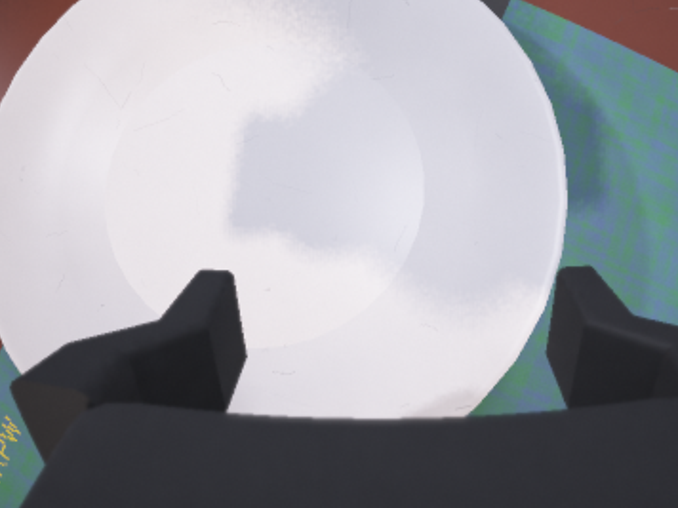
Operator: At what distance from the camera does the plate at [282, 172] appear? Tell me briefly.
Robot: Around 180 millimeters.
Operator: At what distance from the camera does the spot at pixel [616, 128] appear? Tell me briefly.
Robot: Around 185 millimeters.
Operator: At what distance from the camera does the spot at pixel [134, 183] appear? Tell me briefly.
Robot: Around 180 millimeters.
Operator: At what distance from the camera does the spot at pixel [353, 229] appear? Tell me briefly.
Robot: Around 175 millimeters.
